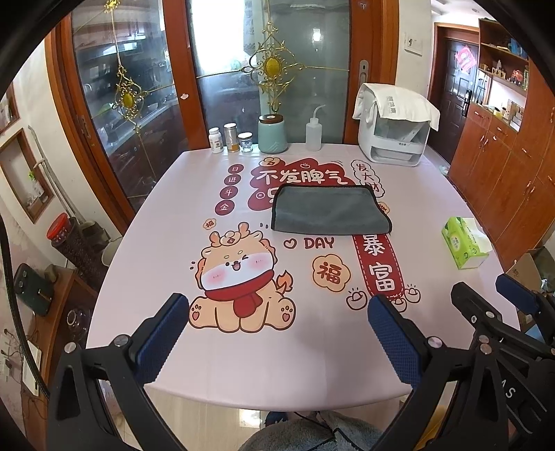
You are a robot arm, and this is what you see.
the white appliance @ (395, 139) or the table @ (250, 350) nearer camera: table
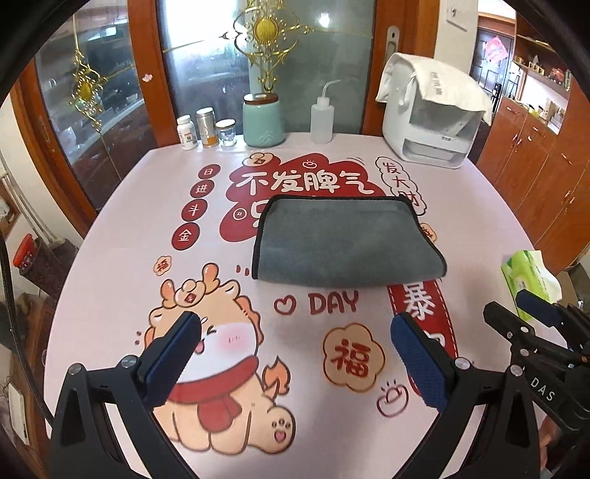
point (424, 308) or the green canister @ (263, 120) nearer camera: point (424, 308)
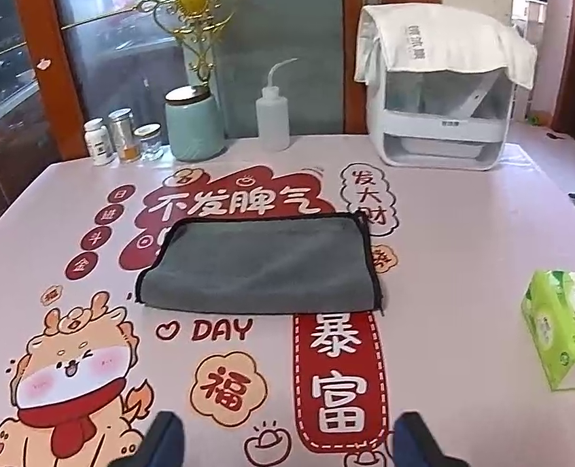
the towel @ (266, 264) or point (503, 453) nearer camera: point (503, 453)
